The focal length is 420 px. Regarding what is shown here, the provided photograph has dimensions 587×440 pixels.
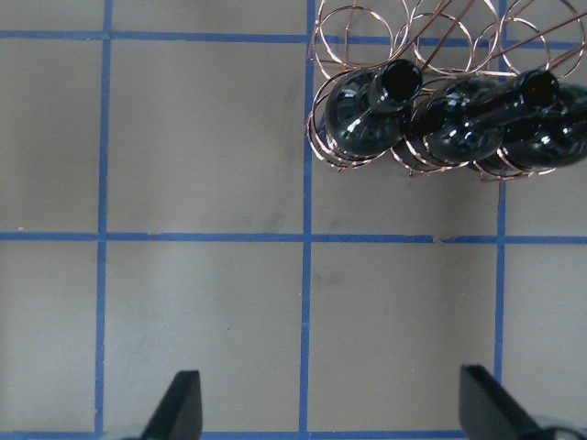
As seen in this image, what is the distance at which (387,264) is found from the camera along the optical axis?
515 millimetres

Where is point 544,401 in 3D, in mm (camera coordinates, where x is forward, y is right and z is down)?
(523, 305, 230)

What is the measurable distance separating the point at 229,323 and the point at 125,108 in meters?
0.285

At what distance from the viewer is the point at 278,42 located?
1.669 ft

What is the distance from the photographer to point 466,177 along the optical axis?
1.697 feet

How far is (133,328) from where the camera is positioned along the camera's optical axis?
506 mm

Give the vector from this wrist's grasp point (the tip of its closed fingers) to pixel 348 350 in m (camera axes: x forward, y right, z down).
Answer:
(0.355, 0.049, 0.102)

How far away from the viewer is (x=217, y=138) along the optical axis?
50.7cm

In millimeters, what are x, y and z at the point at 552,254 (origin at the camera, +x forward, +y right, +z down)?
(522, 313, 46)

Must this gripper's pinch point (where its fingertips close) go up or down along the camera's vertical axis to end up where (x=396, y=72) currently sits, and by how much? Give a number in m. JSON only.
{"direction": "up", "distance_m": 0.148}

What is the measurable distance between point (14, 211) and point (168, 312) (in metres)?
0.218

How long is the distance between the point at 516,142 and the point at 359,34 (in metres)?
0.237

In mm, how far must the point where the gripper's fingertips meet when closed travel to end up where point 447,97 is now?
277

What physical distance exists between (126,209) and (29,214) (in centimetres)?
11.4

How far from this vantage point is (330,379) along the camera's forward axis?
0.514m

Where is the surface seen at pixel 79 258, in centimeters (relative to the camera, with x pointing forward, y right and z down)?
(50.3, -26.1, 4.9)

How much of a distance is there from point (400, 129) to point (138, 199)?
321mm

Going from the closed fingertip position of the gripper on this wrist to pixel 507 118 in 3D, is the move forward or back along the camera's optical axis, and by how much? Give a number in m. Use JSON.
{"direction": "forward", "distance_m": 0.130}

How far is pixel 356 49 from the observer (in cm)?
51.2

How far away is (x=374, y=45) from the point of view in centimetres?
51.3

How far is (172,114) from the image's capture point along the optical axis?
50.5 cm

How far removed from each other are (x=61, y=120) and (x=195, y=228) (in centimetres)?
20.4
